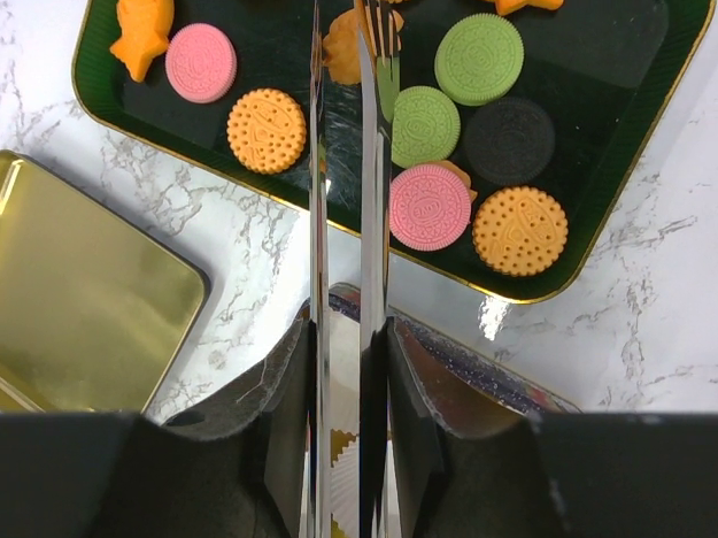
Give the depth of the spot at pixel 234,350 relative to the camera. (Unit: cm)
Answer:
29 cm.
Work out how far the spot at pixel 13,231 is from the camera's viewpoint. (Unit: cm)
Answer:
31 cm.
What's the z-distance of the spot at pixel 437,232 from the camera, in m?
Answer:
0.24 m.
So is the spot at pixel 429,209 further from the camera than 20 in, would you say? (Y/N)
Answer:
N.
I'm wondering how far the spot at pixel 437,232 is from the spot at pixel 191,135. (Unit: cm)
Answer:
17 cm.
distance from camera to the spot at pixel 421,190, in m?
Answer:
0.23 m.
